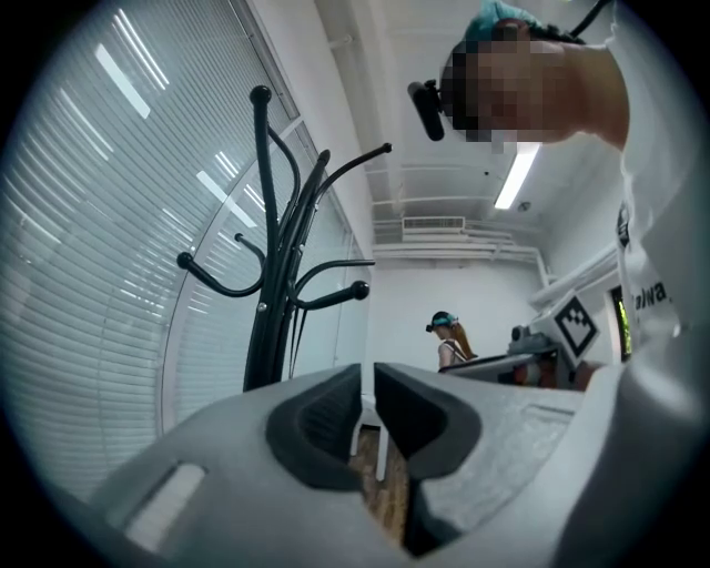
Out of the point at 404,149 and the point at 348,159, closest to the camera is the point at 348,159.
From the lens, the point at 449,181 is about 235 cm away.
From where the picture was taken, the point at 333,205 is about 152 cm away.
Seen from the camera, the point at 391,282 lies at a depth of 313 cm.
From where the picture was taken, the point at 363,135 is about 201 cm away.
